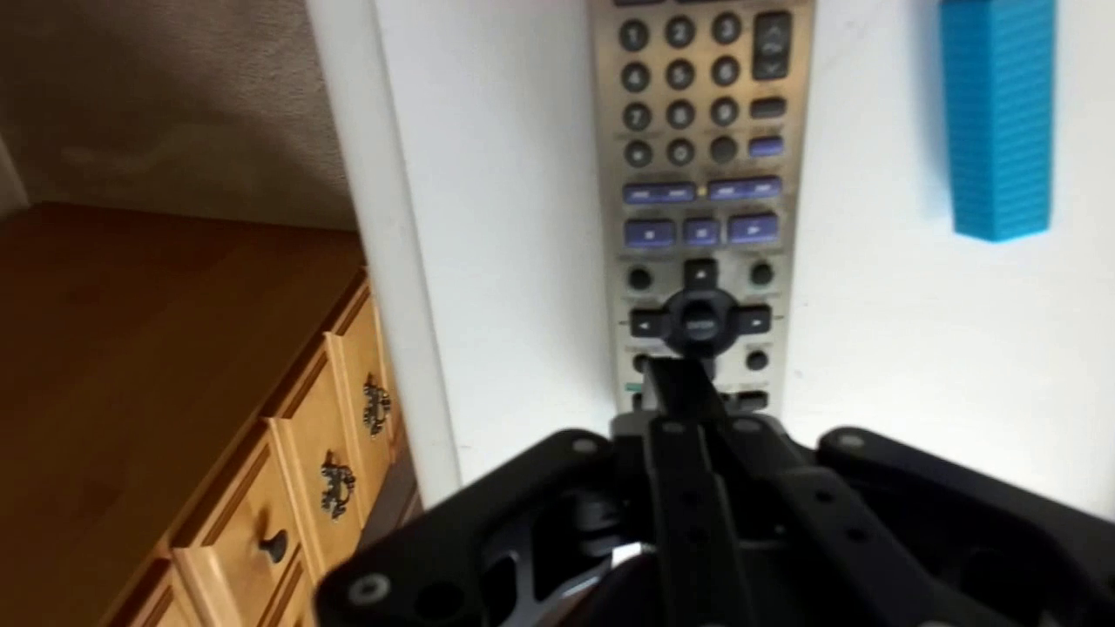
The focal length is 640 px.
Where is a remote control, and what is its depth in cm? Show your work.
Position in the image: (702, 62)
Edges: (602, 208), (795, 208)
Size in pixels = 795 - 602 = 193 px
True size ≈ 4.7 cm
Distance from the camera = focal length × true size / size in pixels = 640 × 4.7 / 193 = 15.6 cm
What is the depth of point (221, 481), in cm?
56.5
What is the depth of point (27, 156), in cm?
94.2
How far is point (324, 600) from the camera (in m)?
0.081
